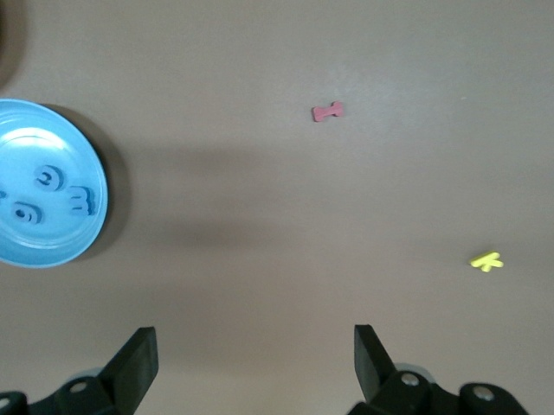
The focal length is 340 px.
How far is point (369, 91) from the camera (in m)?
0.369
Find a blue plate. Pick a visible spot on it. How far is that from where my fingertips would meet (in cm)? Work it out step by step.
Where the fingertips would meet: pixel (256, 330), depth ≈ 16.4 cm
Blue plate: pixel (53, 177), depth ≈ 38.5 cm
Ahead = object depth − fingertip depth = 38.5 − 16.4 = 22.1 cm
Right of the fingertips ≈ -25.1 cm
Down from the fingertips ≈ -9.6 cm
Straight-line distance = √(ahead² + right² + down²) = √(22.1² + (-25.1)² + (-9.6)²) = 34.8 cm
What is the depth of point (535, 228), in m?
0.405
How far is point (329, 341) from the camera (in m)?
0.448
